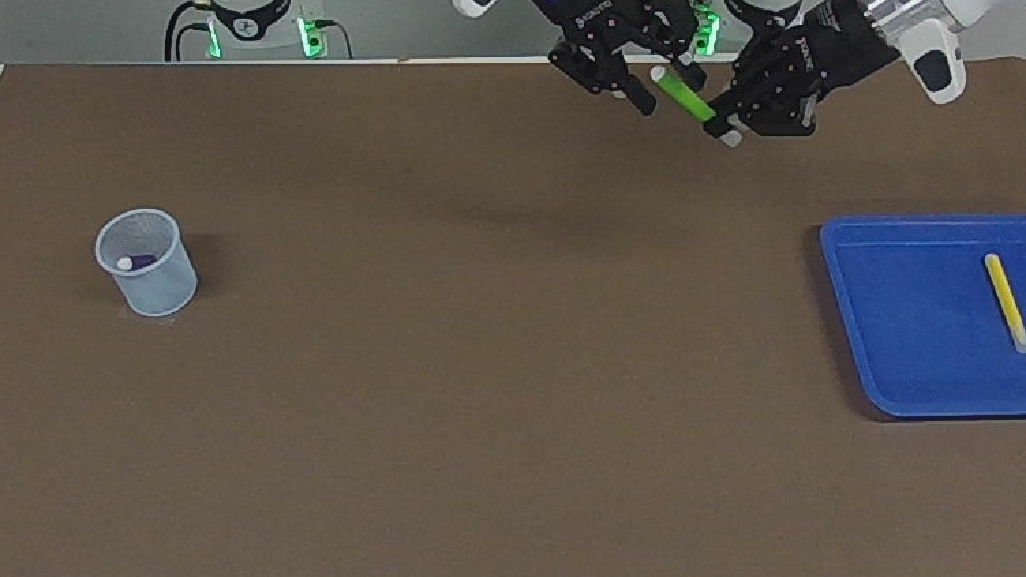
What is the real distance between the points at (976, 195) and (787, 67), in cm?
54.5
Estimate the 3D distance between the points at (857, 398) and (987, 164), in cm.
43.6
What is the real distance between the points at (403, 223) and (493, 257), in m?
0.127
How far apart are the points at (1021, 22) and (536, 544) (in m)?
1.930
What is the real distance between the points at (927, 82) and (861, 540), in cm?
47.4
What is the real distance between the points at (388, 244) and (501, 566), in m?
0.410
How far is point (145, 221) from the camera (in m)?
0.981
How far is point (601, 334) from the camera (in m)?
0.988
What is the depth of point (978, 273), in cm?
103.6
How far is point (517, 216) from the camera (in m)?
1.080
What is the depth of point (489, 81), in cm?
121.8
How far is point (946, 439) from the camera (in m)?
0.911
